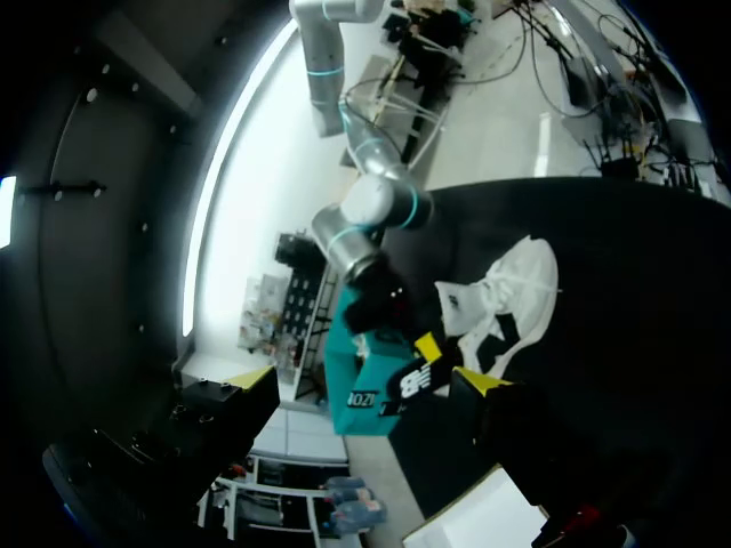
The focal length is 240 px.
<question>Could you estimate how far the spot at pixel (x=399, y=136) is from the camera, in centimeters? Round it. Spell it out.</question>
<answer>Three hundred four centimetres.</answer>
<question>how far away is the spot at pixel (x=307, y=192) from the camera in this shot
I need it in centimeters. Round it. Spell it out.</question>
<answer>Two hundred ninety-two centimetres.</answer>
<question>Find which of the spot at pixel (x=424, y=386) and the spot at pixel (x=226, y=376) lies farther from the camera.</question>
<answer>The spot at pixel (x=226, y=376).</answer>
<question>Report the depth value at the spot at pixel (x=286, y=279). I need it in centimeters. Round it. Spell it out.</question>
<answer>Two hundred eighty-six centimetres.</answer>
<question>In this picture, how far from the camera is the spot at pixel (x=295, y=241), in centimeters? Round it. Spell it out.</question>
<answer>Two hundred seventy-one centimetres.</answer>
